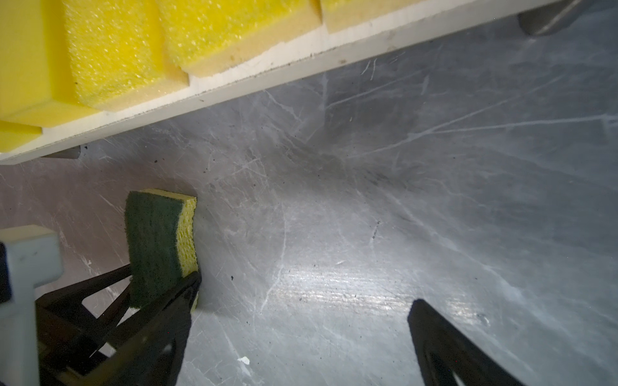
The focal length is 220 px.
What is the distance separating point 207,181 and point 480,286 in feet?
0.730

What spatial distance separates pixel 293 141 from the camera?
0.173m

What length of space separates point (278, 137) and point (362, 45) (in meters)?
0.098

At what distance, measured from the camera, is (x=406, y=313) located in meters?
0.157

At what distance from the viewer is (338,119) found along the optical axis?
0.524 ft

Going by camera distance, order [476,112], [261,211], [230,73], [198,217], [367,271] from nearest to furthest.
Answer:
[230,73] → [476,112] → [367,271] → [261,211] → [198,217]

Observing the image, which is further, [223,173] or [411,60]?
[223,173]

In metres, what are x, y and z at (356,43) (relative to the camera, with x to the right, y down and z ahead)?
(0.020, -0.060, 0.091)

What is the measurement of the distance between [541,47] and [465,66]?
3.5cm

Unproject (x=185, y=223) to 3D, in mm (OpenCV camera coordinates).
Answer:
(-117, 27, 202)

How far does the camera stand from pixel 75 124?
0.523 ft

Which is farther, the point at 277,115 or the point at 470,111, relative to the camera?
the point at 277,115

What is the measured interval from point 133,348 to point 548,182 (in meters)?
0.203

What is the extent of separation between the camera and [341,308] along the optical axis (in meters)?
0.172

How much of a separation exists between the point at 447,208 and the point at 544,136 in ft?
0.195

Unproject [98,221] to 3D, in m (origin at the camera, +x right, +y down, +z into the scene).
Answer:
(-0.266, 0.033, 0.267)

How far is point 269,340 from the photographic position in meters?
0.197

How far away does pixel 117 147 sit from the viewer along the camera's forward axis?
0.801ft

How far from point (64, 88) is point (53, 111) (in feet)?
0.093

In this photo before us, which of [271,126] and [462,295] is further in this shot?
[271,126]

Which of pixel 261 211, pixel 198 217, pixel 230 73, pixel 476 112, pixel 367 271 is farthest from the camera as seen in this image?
pixel 198 217

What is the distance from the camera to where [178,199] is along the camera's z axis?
191 millimetres

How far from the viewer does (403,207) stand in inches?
5.94
